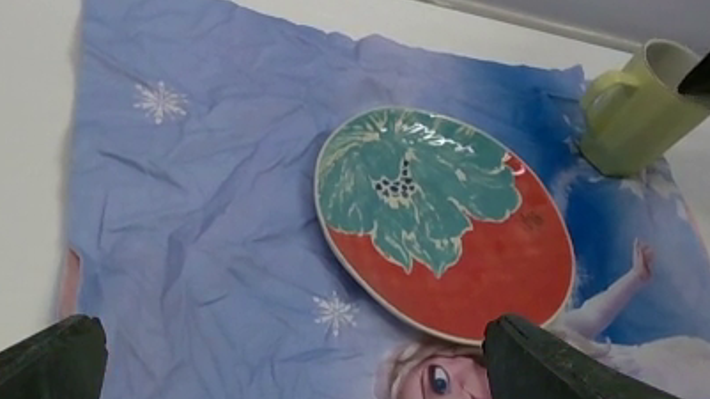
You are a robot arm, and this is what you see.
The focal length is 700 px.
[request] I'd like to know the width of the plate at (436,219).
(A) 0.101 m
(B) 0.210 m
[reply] B
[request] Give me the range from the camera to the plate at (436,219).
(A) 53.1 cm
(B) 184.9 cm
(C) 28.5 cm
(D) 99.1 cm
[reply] A
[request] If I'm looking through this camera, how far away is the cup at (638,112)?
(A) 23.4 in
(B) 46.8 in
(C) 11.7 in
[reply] A
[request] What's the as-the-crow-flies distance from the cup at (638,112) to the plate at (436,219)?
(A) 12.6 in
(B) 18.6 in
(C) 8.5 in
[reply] C
